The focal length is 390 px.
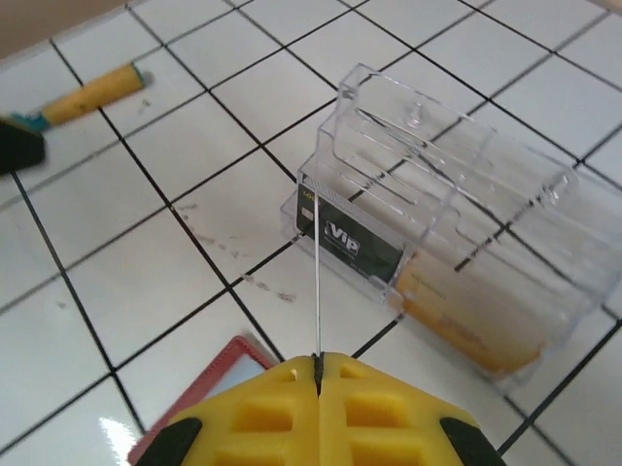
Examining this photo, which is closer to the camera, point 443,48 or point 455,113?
point 455,113

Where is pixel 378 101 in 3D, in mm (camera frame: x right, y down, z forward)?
(67, -133, 376)

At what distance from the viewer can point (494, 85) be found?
1.233 ft

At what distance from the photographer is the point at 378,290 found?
0.268m

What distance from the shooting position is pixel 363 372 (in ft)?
0.259

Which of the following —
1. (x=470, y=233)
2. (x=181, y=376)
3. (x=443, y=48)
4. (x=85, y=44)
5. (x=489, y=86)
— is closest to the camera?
(x=181, y=376)

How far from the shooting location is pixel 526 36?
1.332 ft

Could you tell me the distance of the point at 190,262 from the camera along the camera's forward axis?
30.8 centimetres

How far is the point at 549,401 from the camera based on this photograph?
0.245 m

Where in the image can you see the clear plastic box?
(447, 243)

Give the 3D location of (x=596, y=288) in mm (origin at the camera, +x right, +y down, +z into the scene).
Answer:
(208, 38, 277)

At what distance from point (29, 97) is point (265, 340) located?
38.0 cm

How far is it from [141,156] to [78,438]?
23.8cm

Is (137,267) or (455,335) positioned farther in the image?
(137,267)

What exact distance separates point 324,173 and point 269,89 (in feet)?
0.398

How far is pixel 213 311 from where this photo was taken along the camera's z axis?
288 millimetres

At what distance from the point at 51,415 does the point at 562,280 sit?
14.77 inches

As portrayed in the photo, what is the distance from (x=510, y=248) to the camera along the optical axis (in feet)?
0.970
